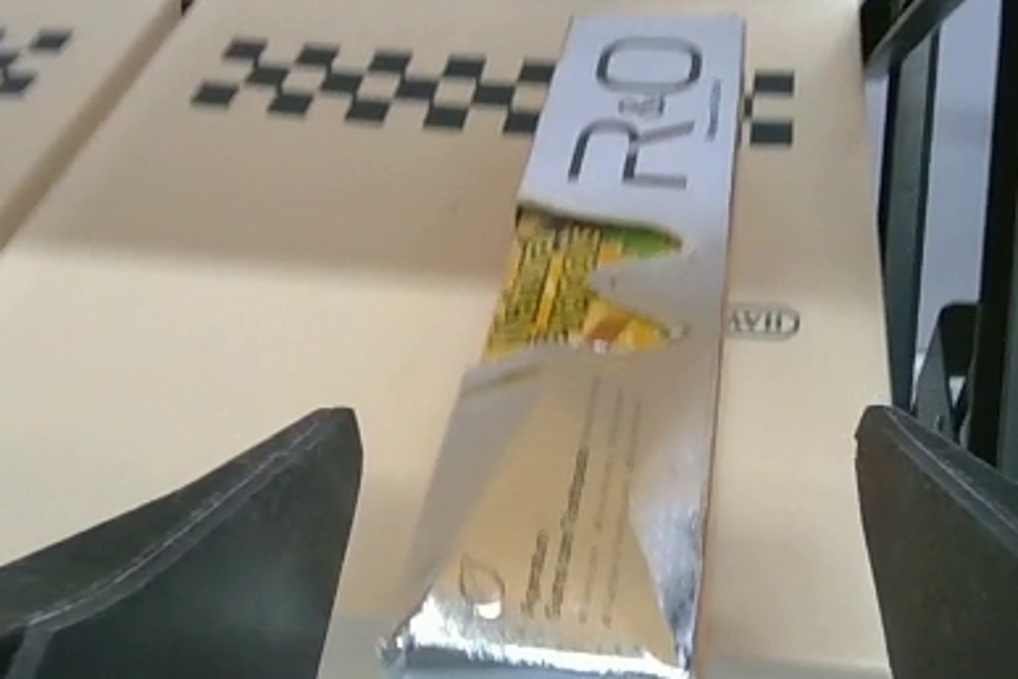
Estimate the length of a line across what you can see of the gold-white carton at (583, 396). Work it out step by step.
True size ≈ 4.6 cm
Endpoints: (461, 388), (715, 406)
Apparent size = √((715 - 461)² + (406 - 388)²) = 255 px
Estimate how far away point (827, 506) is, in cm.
21.2
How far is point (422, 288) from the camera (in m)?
0.262
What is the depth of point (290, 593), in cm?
12.1
